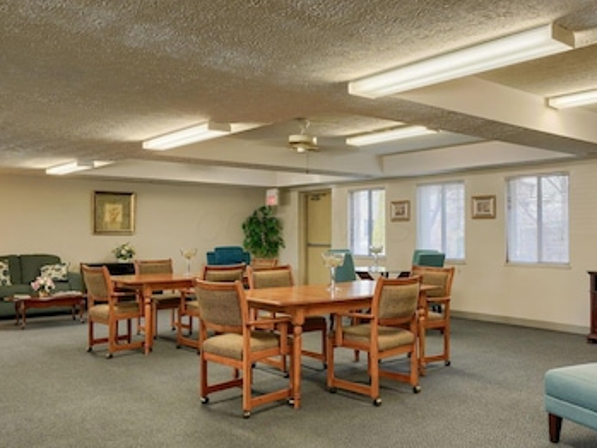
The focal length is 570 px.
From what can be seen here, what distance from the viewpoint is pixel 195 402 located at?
13.9 ft

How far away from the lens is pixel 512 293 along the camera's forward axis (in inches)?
309

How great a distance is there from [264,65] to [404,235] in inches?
253

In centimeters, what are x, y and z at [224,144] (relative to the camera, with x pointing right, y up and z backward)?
(-91, 99, -717)

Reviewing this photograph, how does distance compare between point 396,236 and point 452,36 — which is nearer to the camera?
point 452,36

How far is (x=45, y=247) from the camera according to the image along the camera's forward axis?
9.34 meters

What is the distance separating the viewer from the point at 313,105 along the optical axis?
438 centimetres

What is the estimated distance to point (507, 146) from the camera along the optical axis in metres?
7.25

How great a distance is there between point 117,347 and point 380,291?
3013mm

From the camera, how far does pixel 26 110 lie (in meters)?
4.53

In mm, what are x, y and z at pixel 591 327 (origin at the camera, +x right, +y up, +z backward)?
(3384, -1197, -6613)

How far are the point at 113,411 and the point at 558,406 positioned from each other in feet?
9.53

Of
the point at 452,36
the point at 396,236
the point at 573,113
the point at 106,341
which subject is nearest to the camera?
the point at 452,36

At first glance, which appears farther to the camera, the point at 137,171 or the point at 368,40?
the point at 137,171

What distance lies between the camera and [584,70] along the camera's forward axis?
4.15 m

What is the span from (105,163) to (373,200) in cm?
462

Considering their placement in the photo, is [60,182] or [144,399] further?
[60,182]

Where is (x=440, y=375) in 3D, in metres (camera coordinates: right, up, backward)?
(1.25, -1.33, -5.04)

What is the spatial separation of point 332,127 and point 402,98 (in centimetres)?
238

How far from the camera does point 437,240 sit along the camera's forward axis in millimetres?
9022

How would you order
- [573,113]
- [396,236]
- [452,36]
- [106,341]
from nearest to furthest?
1. [452,36]
2. [573,113]
3. [106,341]
4. [396,236]

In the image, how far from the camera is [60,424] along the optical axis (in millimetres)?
3764

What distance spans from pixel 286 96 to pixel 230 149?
3.18 metres
